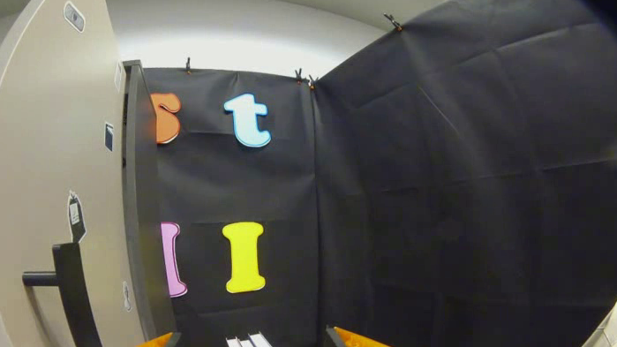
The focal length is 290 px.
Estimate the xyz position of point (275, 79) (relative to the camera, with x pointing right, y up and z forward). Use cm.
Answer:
(-12.4, 47.2, 116.9)

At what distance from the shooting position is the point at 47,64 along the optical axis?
121 millimetres

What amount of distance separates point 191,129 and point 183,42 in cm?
55.6

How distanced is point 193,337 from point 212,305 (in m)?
0.154

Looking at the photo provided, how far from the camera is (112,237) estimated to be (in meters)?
0.262

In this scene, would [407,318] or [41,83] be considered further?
[407,318]

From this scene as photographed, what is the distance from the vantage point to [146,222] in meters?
0.408

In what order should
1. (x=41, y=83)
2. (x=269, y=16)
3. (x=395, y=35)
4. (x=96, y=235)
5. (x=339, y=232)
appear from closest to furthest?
(x=41, y=83) < (x=96, y=235) < (x=395, y=35) < (x=339, y=232) < (x=269, y=16)

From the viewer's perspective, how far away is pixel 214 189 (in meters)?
0.915

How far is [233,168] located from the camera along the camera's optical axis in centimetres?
96.5

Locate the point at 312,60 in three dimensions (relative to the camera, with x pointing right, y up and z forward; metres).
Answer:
(0.044, 0.658, 1.350)

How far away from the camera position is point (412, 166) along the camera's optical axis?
0.738 metres

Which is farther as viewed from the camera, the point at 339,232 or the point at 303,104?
the point at 303,104

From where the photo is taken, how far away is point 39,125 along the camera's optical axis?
11.9 centimetres

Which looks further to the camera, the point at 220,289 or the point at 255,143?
the point at 255,143

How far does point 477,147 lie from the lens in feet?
1.845

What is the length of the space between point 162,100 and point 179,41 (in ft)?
1.449

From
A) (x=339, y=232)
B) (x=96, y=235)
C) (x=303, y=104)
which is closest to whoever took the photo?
(x=96, y=235)

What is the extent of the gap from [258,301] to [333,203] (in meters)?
0.484

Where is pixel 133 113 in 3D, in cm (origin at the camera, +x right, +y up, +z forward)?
(-26.6, 11.7, 37.2)

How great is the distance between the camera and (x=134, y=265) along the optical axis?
0.317 metres

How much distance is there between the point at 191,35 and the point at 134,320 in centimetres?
132.8

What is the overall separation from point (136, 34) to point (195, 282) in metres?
1.253
